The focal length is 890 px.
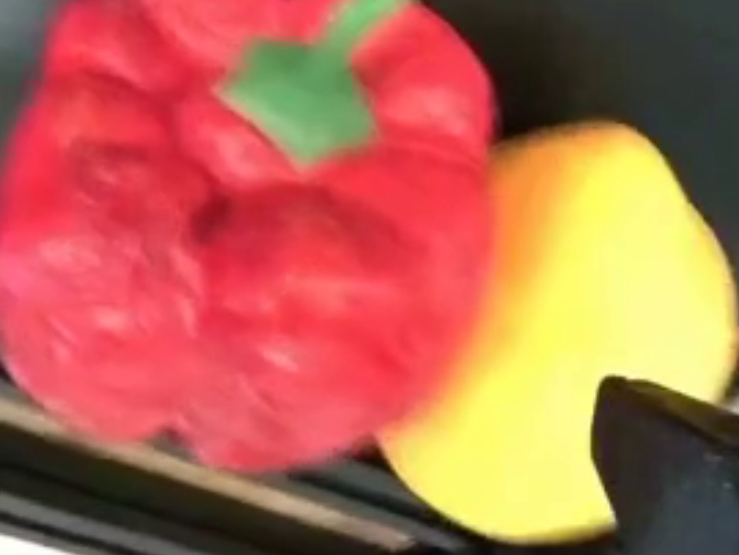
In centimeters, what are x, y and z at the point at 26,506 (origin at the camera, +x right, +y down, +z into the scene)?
(-7.8, 5.3, 19.4)

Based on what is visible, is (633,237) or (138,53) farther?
(633,237)

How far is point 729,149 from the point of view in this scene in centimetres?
17.1

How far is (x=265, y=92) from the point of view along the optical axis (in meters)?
0.110

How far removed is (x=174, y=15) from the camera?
0.363 ft

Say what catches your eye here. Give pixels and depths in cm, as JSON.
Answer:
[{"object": "orange-yellow fruit", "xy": [575, 350], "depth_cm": 14.3}, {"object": "red bell pepper", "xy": [232, 207], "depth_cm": 10.8}]

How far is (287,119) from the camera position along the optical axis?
11.1 cm

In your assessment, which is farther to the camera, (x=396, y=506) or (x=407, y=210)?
(x=396, y=506)

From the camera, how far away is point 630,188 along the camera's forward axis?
142 millimetres

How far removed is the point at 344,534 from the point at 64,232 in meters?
0.166

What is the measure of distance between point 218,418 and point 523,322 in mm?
52

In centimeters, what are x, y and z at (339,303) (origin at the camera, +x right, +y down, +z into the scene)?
(-0.4, 0.3, 10.7)

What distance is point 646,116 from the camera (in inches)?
6.39

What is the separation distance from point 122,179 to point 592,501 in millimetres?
99

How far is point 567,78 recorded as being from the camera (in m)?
0.153

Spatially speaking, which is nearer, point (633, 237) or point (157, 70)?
point (157, 70)

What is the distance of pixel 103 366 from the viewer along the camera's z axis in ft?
0.359

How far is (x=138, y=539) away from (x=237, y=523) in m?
0.027
